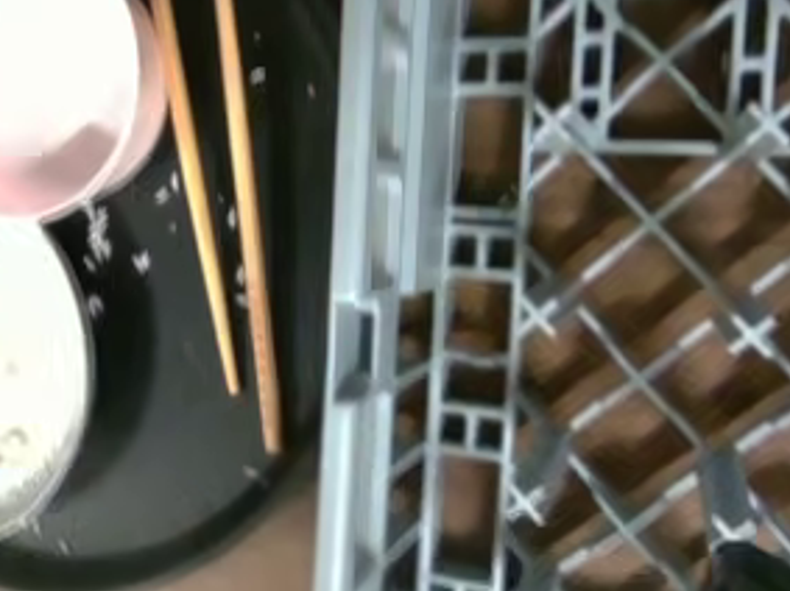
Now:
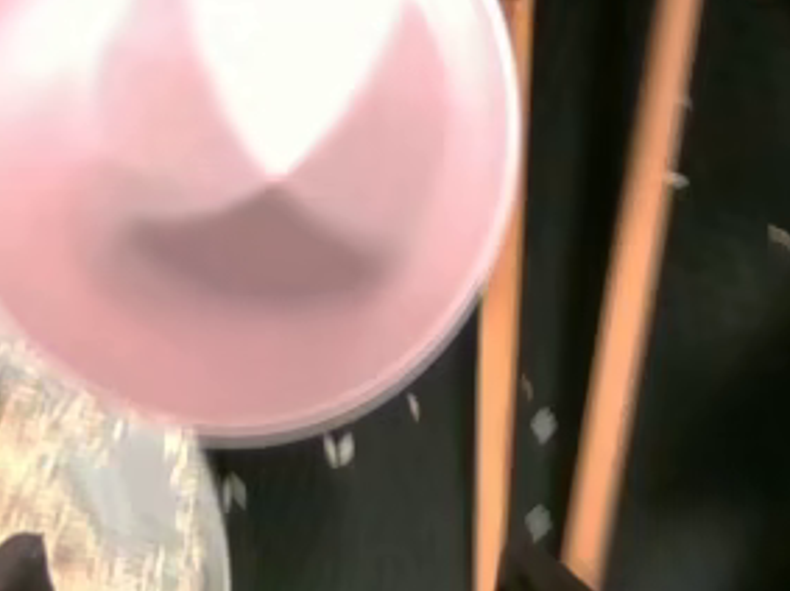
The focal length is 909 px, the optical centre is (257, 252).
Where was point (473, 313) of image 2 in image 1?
[186, 165]
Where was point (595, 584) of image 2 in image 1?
[266, 297]
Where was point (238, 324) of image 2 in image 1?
[69, 185]
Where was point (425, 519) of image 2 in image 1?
[185, 287]
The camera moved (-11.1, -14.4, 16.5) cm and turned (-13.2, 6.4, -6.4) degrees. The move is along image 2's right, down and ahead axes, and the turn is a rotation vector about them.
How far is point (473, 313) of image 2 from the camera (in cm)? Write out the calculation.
Same point in image 1: (186, 165)
Lens distortion: small
Without the rotation = (186, 165) rotated by (13.2, -6.4, 6.4) degrees = (99, -72)
Shift in y = -72 - 313 = -385 px
Pixels from centre = -72 - 252 = -324 px
Depth = (focal length × move down - pixels from centre × move ahead) / shift = (909 × (-14.4) - (-324) × 16.5) / (-385) = (-13089.6 - (-5346)) / (-385) = -7743.6 / (-385) = 20.1 cm
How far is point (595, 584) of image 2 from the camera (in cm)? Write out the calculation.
Same point in image 1: (266, 297)
Lens distortion: small
Without the rotation = (266, 297) rotated by (13.2, -6.4, 6.4) degrees = (170, 81)
Shift in y = 81 - 584 = -503 px
Pixels from centre = 81 - 252 = -171 px
Depth = (focal length × move down - pixels from centre × move ahead) / shift = (909 × (-14.4) - (-171) × 16.5) / (-503) = (-13089.6 - (-2821.5)) / (-503) = -10268.1 / (-503) = 20.4 cm
